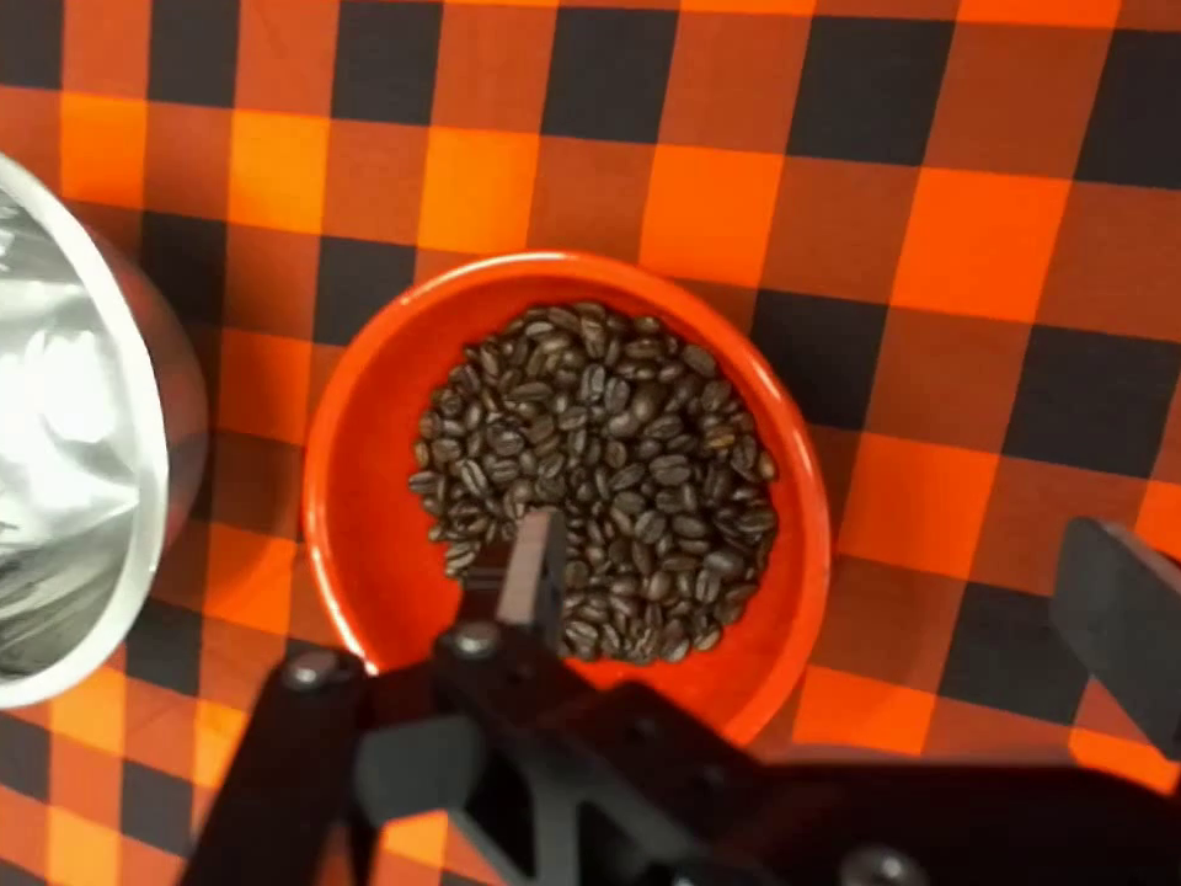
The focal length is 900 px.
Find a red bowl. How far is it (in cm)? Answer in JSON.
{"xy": [391, 598], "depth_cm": 31.6}
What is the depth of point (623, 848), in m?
0.101
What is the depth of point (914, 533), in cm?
29.2
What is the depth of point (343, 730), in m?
0.096
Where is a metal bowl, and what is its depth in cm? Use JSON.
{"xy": [25, 465], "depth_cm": 37.2}
